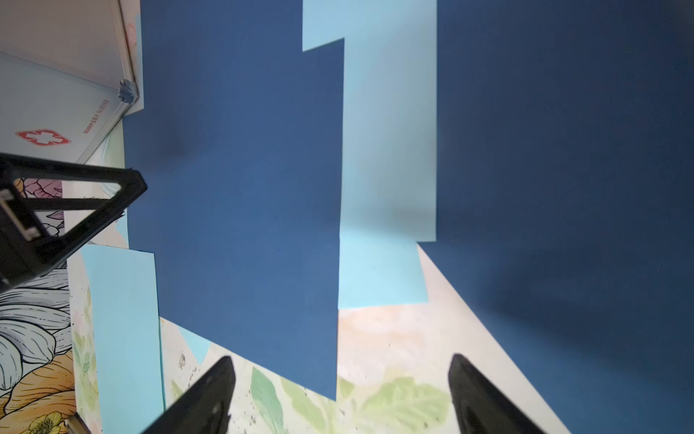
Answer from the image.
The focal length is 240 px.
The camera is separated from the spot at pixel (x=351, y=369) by 16 cm.
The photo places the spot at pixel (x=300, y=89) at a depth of 16 cm.
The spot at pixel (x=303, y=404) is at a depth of 18 cm.
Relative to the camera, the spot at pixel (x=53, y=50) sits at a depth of 22 cm.
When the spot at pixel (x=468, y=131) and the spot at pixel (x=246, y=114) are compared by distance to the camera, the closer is the spot at pixel (x=468, y=131).
